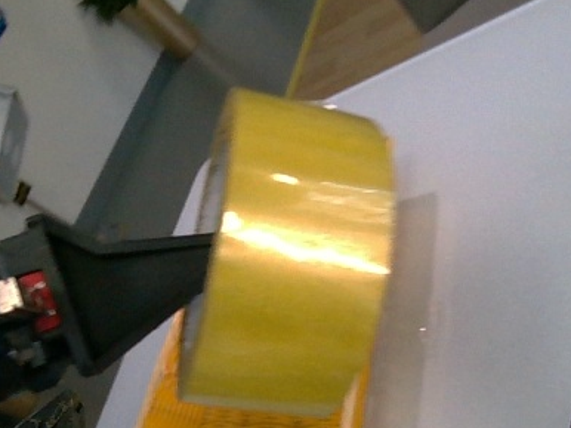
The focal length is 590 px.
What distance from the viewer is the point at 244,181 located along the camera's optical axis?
15.7 centimetres

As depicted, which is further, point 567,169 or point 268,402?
point 567,169

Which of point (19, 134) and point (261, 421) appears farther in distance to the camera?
point (261, 421)

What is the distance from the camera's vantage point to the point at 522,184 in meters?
0.550

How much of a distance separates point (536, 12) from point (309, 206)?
0.633 m

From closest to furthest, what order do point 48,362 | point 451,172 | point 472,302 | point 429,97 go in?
point 48,362 < point 472,302 < point 451,172 < point 429,97

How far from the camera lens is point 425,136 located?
2.262 ft

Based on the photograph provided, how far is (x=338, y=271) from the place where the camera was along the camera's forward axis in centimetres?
15.3

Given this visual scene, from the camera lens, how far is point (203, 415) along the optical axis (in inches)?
25.35

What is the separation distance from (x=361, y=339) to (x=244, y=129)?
0.216 ft

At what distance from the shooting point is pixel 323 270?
0.153 m

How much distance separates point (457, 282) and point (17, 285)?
0.432 m

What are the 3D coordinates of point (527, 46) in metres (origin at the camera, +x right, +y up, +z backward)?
(0.261, 0.180, -0.658)

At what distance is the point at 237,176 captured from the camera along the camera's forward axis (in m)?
0.157

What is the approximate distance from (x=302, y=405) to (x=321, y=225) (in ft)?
0.182

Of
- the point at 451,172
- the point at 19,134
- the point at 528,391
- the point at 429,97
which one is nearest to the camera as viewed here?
the point at 19,134

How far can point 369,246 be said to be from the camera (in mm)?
155

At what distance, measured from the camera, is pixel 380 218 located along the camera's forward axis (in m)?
0.157

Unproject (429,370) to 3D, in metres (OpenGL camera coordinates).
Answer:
(0.125, -0.136, -0.500)

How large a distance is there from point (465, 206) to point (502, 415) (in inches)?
8.62

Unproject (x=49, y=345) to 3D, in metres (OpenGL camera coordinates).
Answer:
(-0.077, -0.043, -0.188)

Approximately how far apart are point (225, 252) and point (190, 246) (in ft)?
0.183

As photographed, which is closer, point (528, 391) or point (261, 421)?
point (528, 391)
